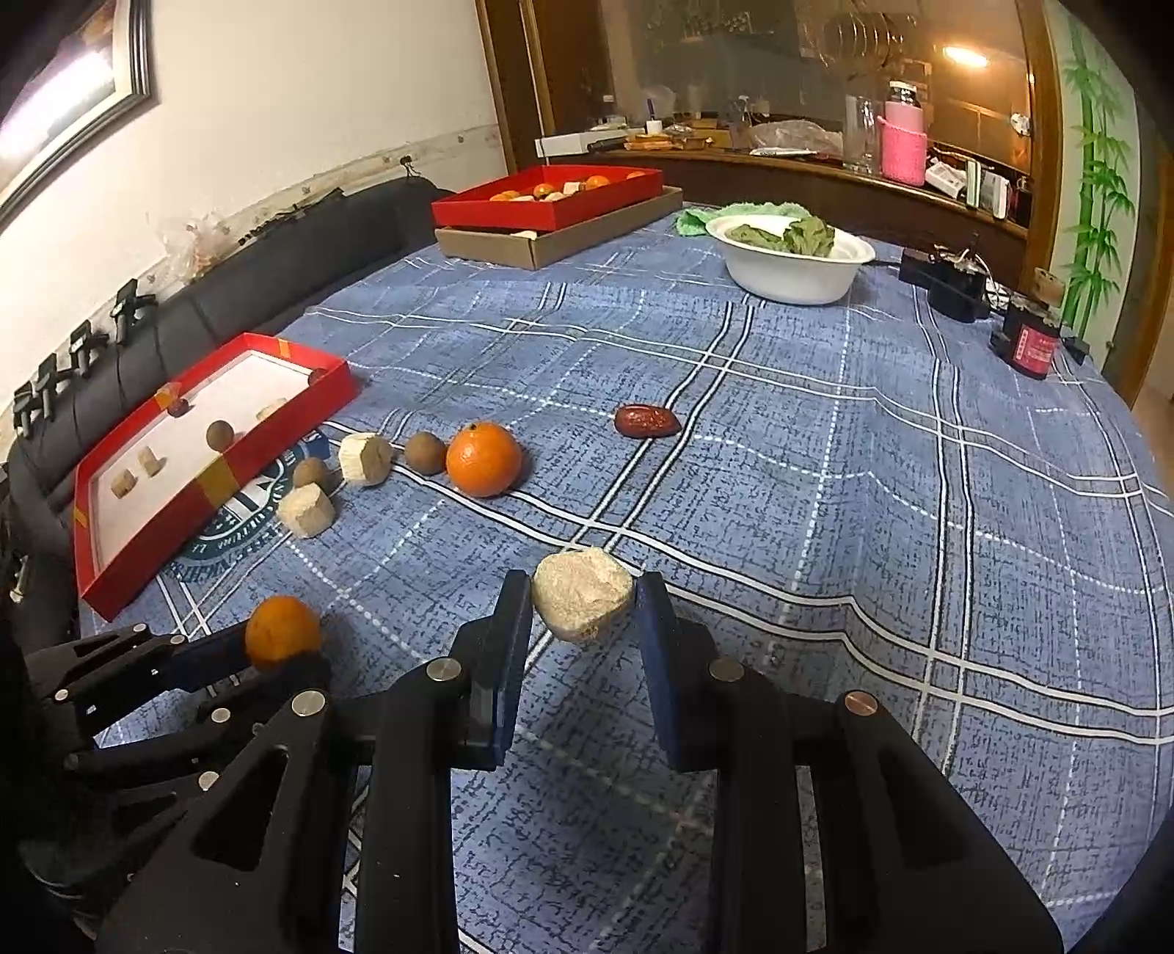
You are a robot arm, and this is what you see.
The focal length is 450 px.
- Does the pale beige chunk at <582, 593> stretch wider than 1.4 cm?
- Yes
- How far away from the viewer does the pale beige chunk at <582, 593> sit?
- The pale beige chunk at <582, 593> appears at a camera distance of 4.6 in.
